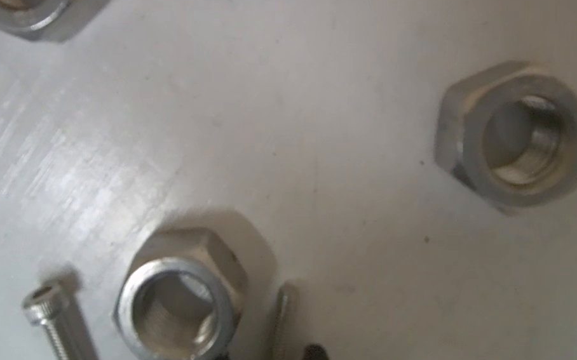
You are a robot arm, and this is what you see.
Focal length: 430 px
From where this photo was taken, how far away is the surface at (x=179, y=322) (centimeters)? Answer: 9.4 cm.
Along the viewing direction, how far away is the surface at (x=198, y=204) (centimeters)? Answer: Its depth is about 9.2 cm.
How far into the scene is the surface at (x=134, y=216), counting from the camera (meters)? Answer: Close to 0.092 m.
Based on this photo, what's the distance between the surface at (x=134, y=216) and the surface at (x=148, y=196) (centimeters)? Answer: It's about 0.5 cm.
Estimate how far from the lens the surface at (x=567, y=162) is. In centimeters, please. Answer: About 8.0 cm from the camera.
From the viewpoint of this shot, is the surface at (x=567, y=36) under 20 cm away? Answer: Yes.
